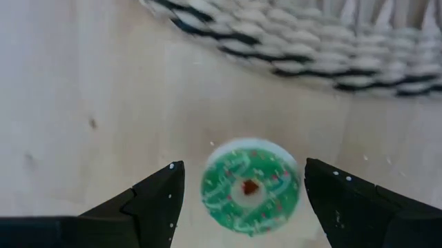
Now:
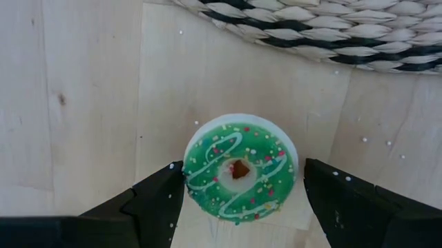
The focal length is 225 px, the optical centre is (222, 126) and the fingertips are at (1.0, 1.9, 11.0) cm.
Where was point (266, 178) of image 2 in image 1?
[274, 195]
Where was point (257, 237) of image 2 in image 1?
[269, 246]
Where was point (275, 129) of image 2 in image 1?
[280, 152]
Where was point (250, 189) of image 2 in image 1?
[260, 205]
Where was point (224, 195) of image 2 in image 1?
[237, 210]
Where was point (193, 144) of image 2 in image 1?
[208, 167]
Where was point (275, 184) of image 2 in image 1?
[283, 200]
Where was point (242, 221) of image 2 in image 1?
[255, 234]
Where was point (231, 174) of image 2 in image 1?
[243, 192]
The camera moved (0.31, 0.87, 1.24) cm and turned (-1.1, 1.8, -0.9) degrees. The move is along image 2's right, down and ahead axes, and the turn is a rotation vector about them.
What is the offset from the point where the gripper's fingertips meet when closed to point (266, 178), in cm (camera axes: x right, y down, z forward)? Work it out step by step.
Match in image 1: (274, 195)
Lens distortion: small
Without the rotation = (274, 195) rotated by (1.1, -1.8, 0.9) degrees = (265, 191)
Shift in y = 191 − 178 = 13 px
Pixels from centre = 191 − 126 = 65 px
Depth = (focal length × move down − pixels from centre × move ahead) ÷ shift = (225 × 0.87 − 65 × 1.24) ÷ 13 = (195.75 − 80.6) ÷ 13 = 115.15 ÷ 13 = 8.9 cm
Right of the camera = (x − centre x) × depth ÷ focal length = (266 − 222) × 8.9 ÷ 225 = 1.7 cm
Down from the camera = (y − centre y) × depth ÷ focal length = (178 − 126) × 8.9 ÷ 225 = 2.1 cm
Offset = (right, down, depth) − fingertips = (1.7, 2.1, 8.9) − (1.0, 1.9, 11.0) = (0.7, 0.2, -2.1) cm
Between the fingers? yes
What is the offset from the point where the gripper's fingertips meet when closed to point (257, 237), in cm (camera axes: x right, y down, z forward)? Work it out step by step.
Match in image 1: (269, 246)
Lens distortion: small
Without the rotation = (269, 246) rotated by (1.1, -1.8, 0.9) degrees = (259, 240)
Shift in y = 240 − 237 = 3 px, too small to triangulate
Estimated depth ≈ 11.7 cm
Right of the camera = (x − centre x) × depth ÷ focal length = (257 − 222) × 11.7 ÷ 225 = 1.8 cm
Down from the camera = (y − centre y) × depth ÷ focal length = (237 − 126) × 11.7 ÷ 225 = 5.8 cm
Offset = (right, down, depth) − fingertips = (1.8, 5.8, 11.7) − (1.0, 1.9, 11.0) = (0.8, 3.9, 0.7) cm
Between the fingers? no
